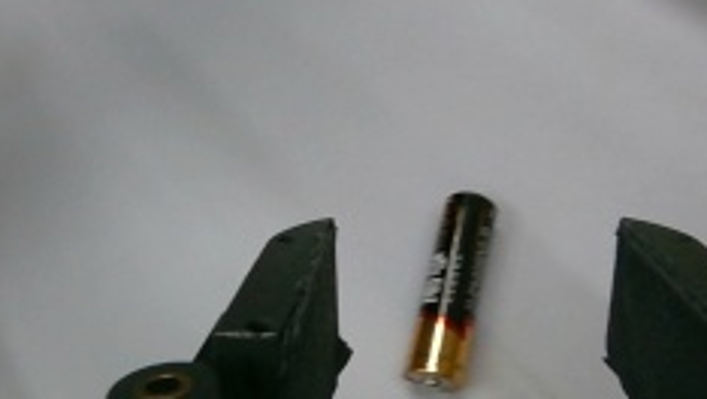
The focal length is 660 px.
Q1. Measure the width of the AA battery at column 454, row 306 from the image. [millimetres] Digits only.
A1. 11

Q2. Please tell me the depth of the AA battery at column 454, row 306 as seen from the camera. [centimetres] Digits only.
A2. 15

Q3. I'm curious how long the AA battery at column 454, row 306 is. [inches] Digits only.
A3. 2

